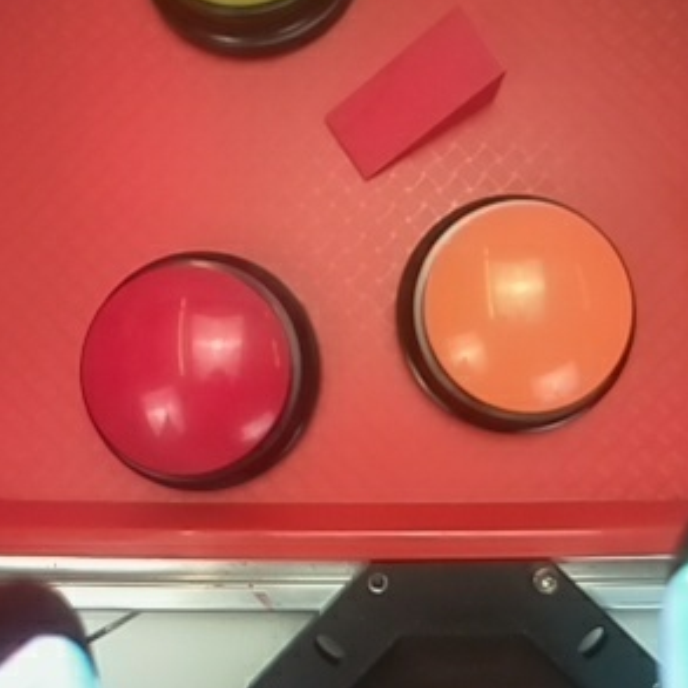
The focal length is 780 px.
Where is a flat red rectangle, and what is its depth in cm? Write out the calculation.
Position in the image: (414, 95)
Edges: (343, 147), (485, 46)
Apparent size = sqrt((485 - 343)**2 + (147 - 46)**2) = 174 px
Real size ~ 6.5 cm
Distance = focal length * real size / apparent size = 780 * 6.5 / 174 = 29.1 cm
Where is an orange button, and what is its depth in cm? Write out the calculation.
Position in the image: (520, 308)
Edges: (522, 198), (522, 428)
Apparent size = 428 - 198 = 230 px
Real size ~ 8.0 cm
Distance = focal length * real size / apparent size = 780 * 8.0 / 230 = 27.1 cm
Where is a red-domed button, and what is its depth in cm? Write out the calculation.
Position in the image: (189, 367)
Edges: (138, 471), (237, 274)
Apparent size = sqrt((237 - 138)**2 + (471 - 274)**2) = 220 px
Real size ~ 7.7 cm
Distance = focal length * real size / apparent size = 780 * 7.7 / 220 = 27.3 cm
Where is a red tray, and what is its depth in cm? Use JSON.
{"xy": [12, 83], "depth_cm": 30.4}
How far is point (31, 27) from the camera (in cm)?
30.5
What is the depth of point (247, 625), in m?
0.29
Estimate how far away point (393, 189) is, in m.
0.30
